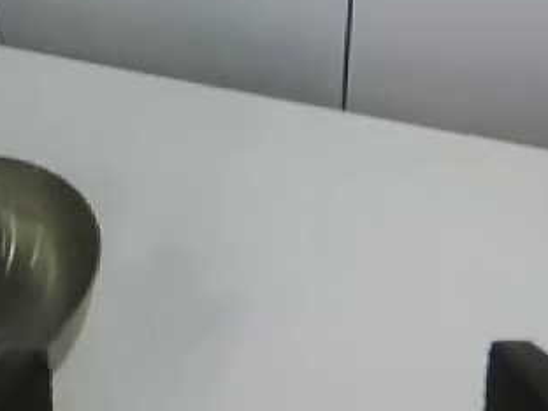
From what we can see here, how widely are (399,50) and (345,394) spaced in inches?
14.19

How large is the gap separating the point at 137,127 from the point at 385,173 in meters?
0.22

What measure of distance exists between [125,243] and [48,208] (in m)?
0.08

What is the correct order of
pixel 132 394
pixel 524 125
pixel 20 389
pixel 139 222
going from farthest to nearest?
1. pixel 524 125
2. pixel 139 222
3. pixel 132 394
4. pixel 20 389

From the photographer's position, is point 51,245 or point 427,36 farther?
point 427,36

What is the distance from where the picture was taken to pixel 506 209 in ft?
2.38

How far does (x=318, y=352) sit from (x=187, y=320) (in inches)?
3.66

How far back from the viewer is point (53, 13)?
90.9 centimetres

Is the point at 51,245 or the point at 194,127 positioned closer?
the point at 51,245

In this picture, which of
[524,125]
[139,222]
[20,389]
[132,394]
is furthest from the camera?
[524,125]

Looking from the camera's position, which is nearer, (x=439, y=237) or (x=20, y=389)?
(x=20, y=389)

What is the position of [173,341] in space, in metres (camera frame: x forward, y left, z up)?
(0.606, 0.068, -0.091)

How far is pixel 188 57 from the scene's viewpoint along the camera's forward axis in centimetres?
89.8

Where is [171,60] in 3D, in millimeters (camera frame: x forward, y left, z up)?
(907, 104, 147)

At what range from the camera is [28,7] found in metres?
0.91

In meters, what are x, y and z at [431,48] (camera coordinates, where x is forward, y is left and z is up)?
(0.808, -0.141, 0.141)

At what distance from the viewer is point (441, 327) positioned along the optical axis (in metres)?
0.63

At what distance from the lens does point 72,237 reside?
0.60 metres

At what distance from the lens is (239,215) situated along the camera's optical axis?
0.71 m

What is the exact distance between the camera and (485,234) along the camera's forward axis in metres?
0.70

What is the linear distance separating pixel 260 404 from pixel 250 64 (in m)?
0.41

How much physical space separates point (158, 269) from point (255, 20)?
0.30 metres

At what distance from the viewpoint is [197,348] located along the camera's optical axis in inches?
23.73
